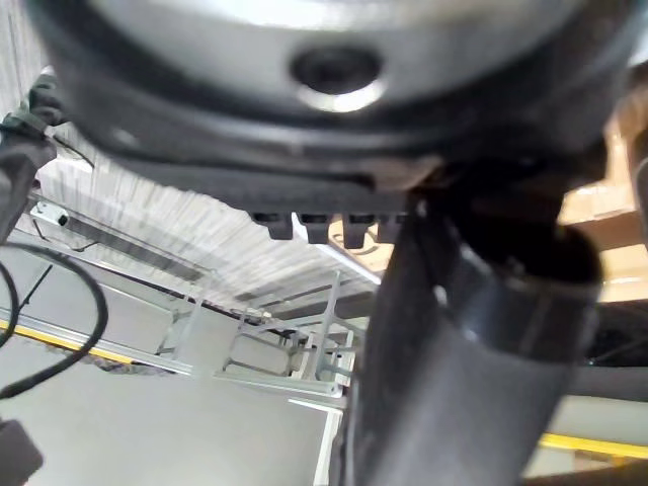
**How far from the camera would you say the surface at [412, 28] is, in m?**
0.043

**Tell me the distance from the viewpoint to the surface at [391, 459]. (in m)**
0.055

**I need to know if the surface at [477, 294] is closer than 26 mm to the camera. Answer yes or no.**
No

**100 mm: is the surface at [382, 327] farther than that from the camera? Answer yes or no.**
No

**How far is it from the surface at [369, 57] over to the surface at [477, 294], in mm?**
39

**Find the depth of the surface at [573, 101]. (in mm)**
45

